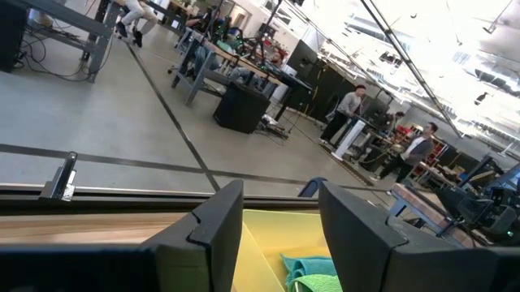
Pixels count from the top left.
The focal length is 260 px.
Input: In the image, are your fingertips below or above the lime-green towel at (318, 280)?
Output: Above.
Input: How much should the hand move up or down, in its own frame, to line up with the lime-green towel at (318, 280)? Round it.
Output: 19 cm down.
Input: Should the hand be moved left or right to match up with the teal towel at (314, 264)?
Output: Right.
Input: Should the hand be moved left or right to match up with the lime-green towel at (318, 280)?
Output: Right.
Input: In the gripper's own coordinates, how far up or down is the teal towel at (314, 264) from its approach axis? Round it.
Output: 22 cm down.
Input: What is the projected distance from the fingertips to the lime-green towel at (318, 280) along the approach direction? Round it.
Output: 13 cm.
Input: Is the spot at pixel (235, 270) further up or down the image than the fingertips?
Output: Down.
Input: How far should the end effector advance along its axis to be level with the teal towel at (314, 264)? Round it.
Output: 19 cm.
